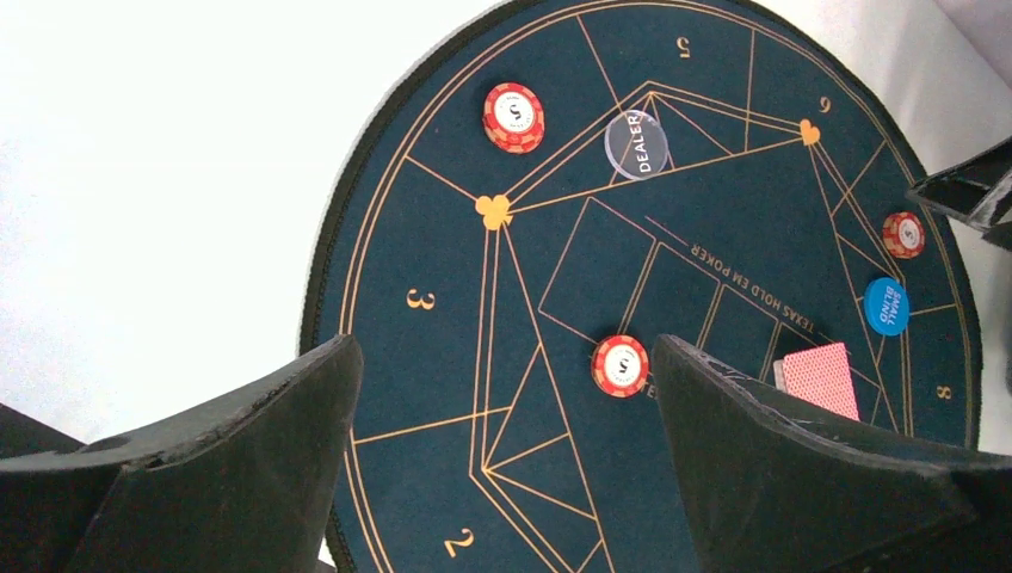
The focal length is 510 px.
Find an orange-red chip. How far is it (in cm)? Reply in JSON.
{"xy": [619, 367], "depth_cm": 33.5}
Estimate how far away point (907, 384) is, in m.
0.443
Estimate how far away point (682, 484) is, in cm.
12.6
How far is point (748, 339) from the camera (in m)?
0.386
